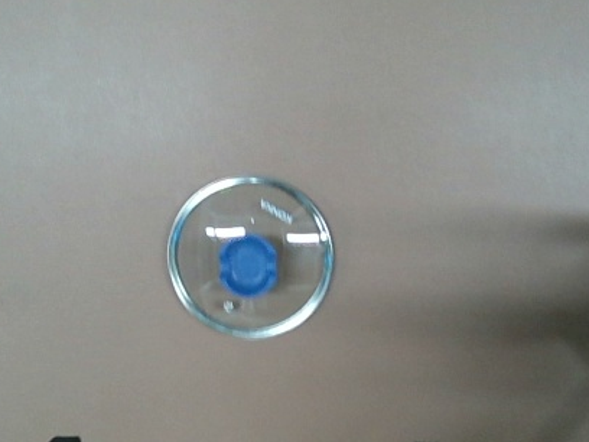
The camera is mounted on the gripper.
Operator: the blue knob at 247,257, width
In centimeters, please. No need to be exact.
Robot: ~5 cm
